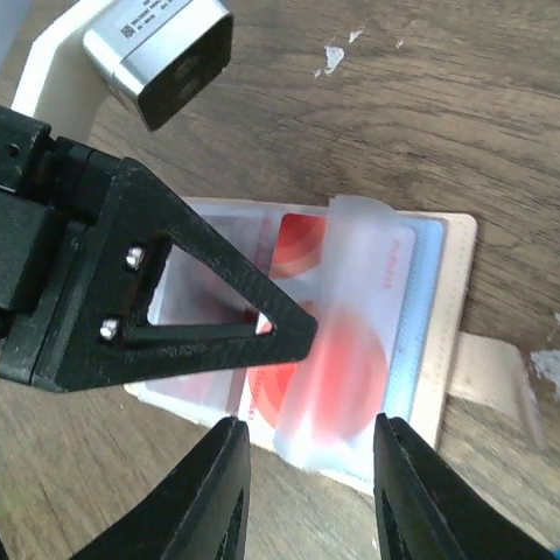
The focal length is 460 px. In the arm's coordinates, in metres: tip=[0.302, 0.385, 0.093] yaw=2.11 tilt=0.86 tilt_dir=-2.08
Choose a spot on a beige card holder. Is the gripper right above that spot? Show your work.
Beige card holder: pixel (473, 368)
Going straight down, the gripper lands at: (419, 431)
Error right in the image ~ 0.020 m
Error up in the image ~ 0.021 m
Image right, in the arm's axes = (cos(yaw), sin(yaw)) = (cos(2.11), sin(2.11)) = (-0.513, 0.858)
Image up, in the arm's axes = (-sin(yaw), cos(yaw)) = (-0.858, -0.513)
Move = error right * image right + error up * image up = 0.020 * (-0.513, 0.858) + 0.021 * (-0.858, -0.513) = (-0.028, 0.006) m
New position = tip + move = (0.302, 0.385) + (-0.028, 0.006) = (0.274, 0.391) m
Length of the move = sqrt((-0.028)**2 + 0.006**2) = 0.029 m
Lined up (within 0.02 m)? 0.029 >= 0.02, so no
